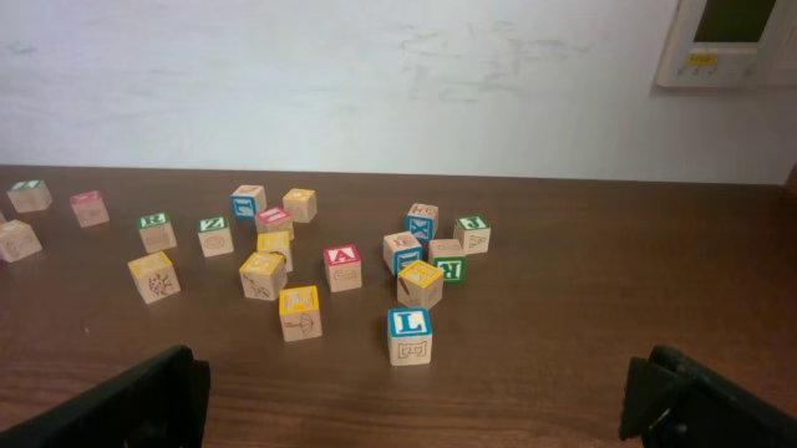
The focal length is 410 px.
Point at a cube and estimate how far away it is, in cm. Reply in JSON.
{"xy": [407, 321], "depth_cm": 30.1}
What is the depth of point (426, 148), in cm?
61.0
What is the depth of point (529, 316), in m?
0.353
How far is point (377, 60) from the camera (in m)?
0.547
